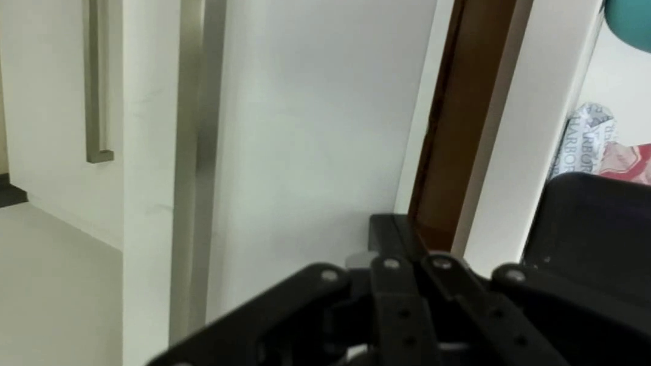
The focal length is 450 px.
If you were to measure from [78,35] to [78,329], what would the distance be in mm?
386

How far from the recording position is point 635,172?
59.7 centimetres

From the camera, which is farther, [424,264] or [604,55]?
[604,55]

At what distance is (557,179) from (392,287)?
0.37 metres

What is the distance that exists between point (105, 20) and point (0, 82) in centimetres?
40.2

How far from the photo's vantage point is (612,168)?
62.0 cm

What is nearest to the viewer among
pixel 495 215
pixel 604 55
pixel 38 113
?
pixel 495 215

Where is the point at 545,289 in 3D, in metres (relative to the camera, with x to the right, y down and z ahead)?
(0.056, 0.027, 0.115)

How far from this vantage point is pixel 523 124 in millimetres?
313

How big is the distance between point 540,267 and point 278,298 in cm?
36.7

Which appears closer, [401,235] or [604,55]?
[401,235]

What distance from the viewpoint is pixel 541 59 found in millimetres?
301

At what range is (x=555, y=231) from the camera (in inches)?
16.04

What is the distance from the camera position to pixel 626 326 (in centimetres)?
10.1

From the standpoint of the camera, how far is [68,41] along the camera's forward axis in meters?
0.62

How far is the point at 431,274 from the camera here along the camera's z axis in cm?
12.3

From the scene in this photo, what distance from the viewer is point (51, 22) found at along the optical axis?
2.094 ft

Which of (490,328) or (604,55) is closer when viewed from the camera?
(490,328)

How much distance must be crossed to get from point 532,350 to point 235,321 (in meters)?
0.06

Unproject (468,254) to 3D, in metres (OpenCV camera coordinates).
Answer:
(0.111, 0.055, 0.348)

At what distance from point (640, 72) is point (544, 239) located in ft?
1.90

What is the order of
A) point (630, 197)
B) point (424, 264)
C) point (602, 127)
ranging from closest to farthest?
1. point (424, 264)
2. point (630, 197)
3. point (602, 127)

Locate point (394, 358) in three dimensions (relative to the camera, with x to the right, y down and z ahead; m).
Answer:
(0.013, 0.033, 0.082)
